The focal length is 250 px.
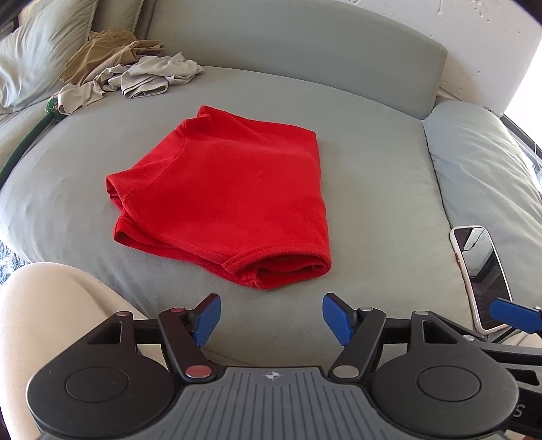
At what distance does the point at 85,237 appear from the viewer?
209 mm

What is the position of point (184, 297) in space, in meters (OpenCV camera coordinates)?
(-0.077, 0.051, 0.201)

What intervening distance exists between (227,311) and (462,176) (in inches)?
17.99

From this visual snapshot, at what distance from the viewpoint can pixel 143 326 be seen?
3.37 inches

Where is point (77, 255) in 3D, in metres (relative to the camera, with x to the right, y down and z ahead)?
(-0.201, 0.018, 0.199)

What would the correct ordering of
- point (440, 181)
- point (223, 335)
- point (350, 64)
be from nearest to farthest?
point (223, 335) → point (440, 181) → point (350, 64)

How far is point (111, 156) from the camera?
11.27 inches

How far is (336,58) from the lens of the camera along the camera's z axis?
50.0 cm

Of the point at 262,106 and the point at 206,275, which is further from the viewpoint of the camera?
the point at 262,106

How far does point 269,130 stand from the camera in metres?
0.359

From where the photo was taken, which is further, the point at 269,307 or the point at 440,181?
the point at 440,181

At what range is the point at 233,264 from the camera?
0.643 ft

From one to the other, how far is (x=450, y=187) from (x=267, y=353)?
41.9 centimetres

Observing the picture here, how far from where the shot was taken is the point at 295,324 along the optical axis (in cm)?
20.2

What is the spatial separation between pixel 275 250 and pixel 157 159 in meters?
0.169

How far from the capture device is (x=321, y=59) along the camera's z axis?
509 mm

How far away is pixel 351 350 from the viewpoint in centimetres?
7.0

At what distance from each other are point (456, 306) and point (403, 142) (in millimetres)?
347

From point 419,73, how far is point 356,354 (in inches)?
27.88

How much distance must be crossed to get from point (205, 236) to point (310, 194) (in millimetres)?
119

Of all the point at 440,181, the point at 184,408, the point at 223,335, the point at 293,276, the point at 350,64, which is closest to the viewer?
the point at 184,408

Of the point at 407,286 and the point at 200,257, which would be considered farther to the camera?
the point at 407,286

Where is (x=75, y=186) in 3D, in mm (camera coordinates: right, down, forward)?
(-253, -66, 242)
